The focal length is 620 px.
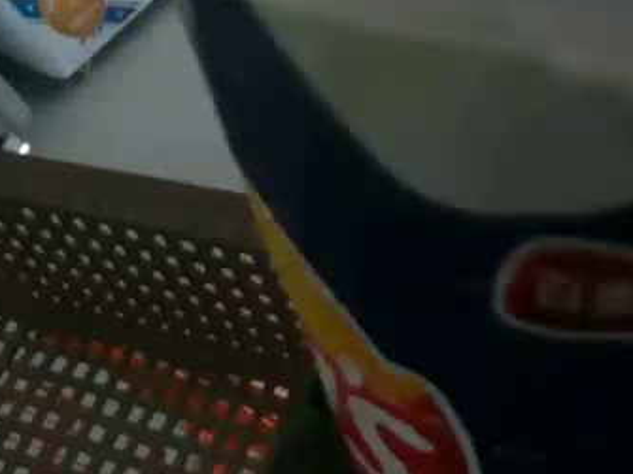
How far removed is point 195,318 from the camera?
0.771 feet

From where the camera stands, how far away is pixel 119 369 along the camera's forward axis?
0.269m

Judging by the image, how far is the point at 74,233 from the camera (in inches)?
9.04

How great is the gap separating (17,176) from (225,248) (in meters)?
0.087

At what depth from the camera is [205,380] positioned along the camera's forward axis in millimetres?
256

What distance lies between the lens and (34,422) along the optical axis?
266 mm

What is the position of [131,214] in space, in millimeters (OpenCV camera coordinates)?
(-58, -7, 213)

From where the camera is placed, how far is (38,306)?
0.281 m

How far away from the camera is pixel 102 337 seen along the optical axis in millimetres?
275

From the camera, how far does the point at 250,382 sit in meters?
0.250

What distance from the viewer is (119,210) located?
21.5 cm

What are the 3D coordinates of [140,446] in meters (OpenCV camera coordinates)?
(-0.066, 0.081, 0.248)

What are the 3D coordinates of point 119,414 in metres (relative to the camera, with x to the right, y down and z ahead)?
(-0.076, 0.070, 0.257)
